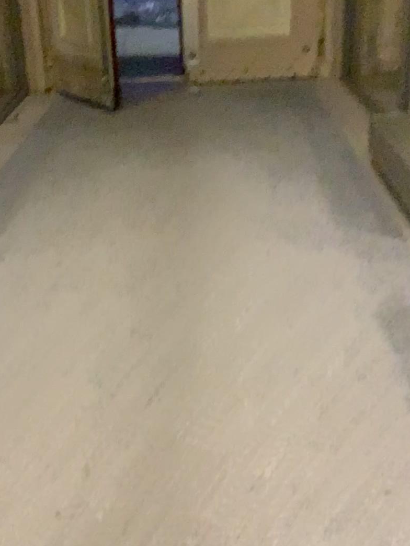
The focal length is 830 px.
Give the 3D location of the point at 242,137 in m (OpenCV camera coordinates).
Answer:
(0.23, -0.81, 4.95)

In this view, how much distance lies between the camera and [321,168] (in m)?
4.41

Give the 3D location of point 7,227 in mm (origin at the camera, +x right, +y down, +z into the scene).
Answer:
(-913, -210, 3798)

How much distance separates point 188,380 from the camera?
262cm

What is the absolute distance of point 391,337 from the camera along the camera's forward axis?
2829mm

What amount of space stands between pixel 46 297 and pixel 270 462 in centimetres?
125

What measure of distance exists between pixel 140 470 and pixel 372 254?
5.22 ft

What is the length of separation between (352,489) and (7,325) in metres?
1.39

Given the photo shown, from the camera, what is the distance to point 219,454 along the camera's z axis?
2.29m

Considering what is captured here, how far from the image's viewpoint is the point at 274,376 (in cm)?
263

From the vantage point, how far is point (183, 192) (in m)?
4.14

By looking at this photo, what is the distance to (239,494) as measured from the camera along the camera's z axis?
2144mm

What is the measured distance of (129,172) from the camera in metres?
4.44

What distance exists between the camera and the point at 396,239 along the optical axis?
3580 mm

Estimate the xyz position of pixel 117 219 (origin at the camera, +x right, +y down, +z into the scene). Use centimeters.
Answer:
(-41, -25, 384)
